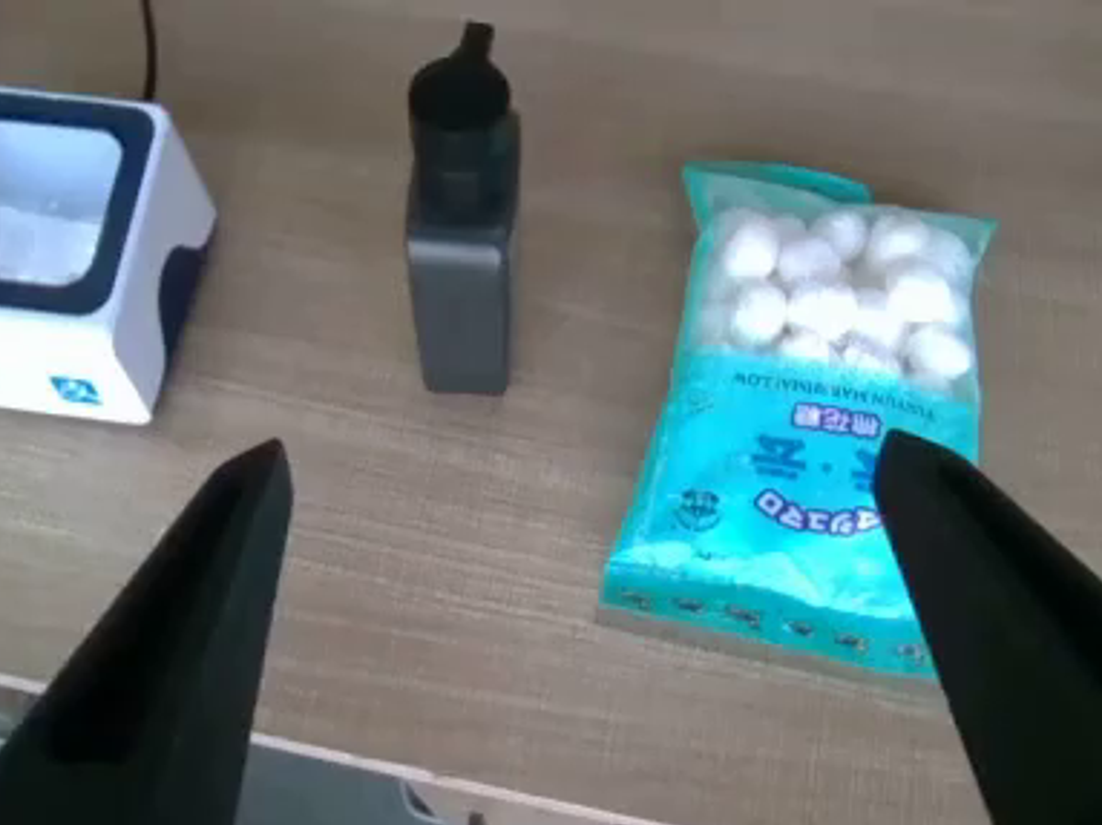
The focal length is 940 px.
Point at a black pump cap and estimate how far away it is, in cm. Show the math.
Location: (461, 102)
Endpoints: (413, 124), (511, 115)
Size in pixels = √((511 − 413)² + (124 − 115)²) = 98 px
Real size ≈ 2.9 cm
Distance from the camera = focal length × real size ÷ size in pixels = 940 × 2.9 ÷ 98 = 27.8 cm
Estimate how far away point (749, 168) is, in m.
0.418
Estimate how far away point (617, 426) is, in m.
0.398
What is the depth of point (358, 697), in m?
0.358
